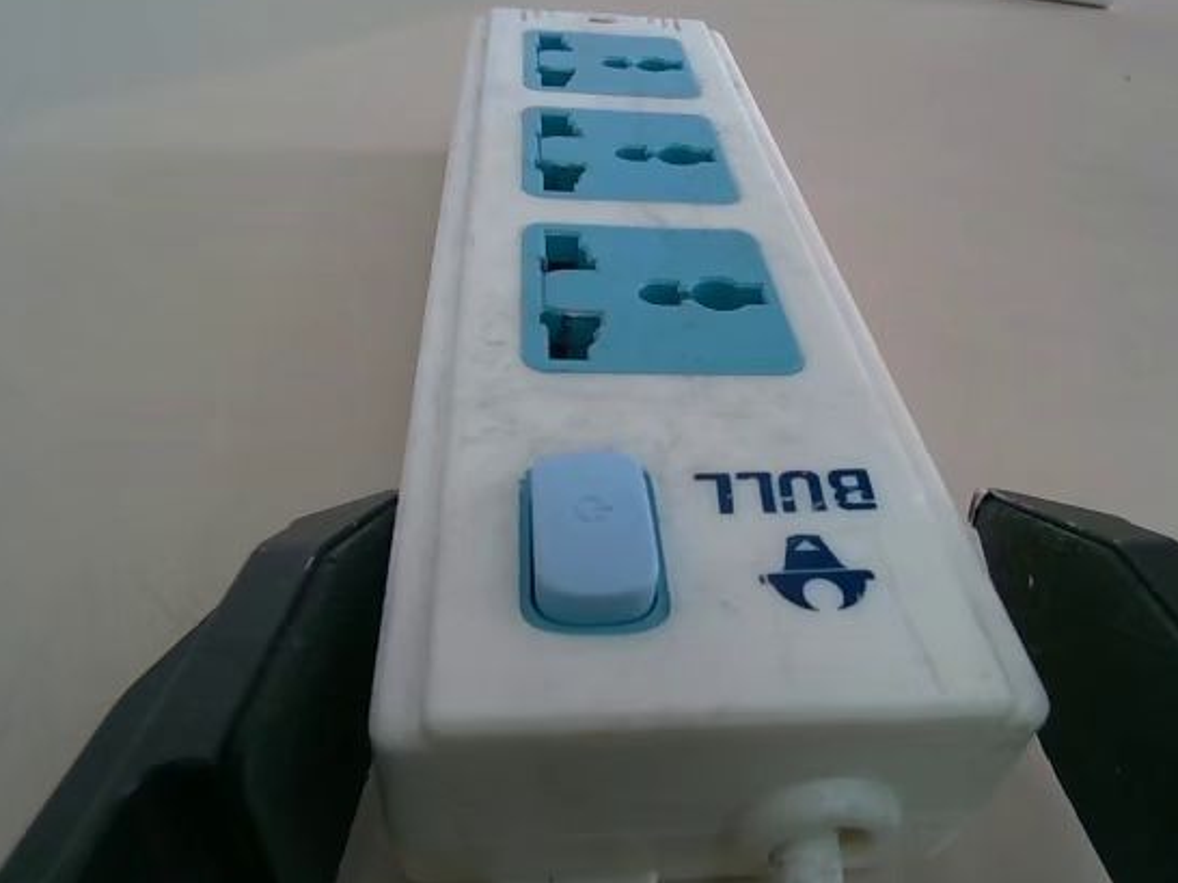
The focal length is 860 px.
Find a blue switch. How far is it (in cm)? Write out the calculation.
Pixel: (592, 545)
Edge pixels: (523, 546), (657, 538)
Apparent size = sqrt((657 - 523)**2 + (546 - 538)**2) = 134 px
Real size ~ 1.1 cm
Depth = focal length * real size / apparent size = 860 * 1.1 / 134 = 7.1 cm
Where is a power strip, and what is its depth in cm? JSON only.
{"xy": [695, 627], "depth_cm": 6.9}
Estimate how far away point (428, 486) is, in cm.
8.2
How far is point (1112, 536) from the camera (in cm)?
7.9
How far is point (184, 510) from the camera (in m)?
0.12
